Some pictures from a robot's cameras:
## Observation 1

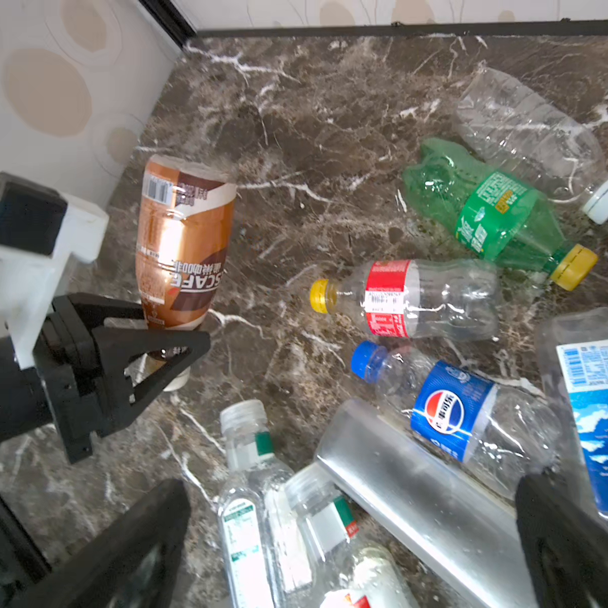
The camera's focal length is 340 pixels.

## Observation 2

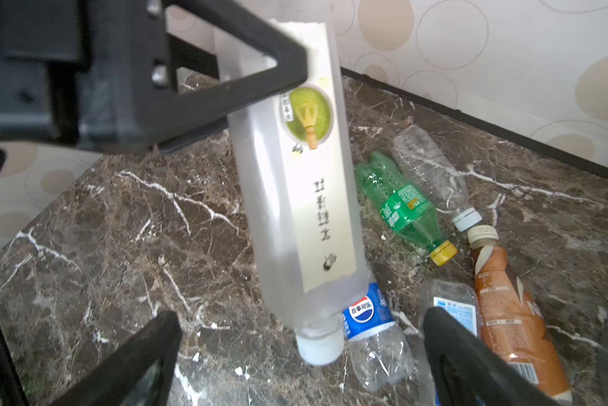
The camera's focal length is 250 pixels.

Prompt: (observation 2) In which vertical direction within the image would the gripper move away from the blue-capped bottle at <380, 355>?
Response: Up

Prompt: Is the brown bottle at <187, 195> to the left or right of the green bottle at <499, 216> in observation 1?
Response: Left

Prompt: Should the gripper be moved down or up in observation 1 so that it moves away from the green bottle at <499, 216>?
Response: Down

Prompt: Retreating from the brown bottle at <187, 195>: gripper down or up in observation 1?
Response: Down

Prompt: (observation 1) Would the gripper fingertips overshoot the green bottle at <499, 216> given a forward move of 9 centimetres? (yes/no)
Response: No

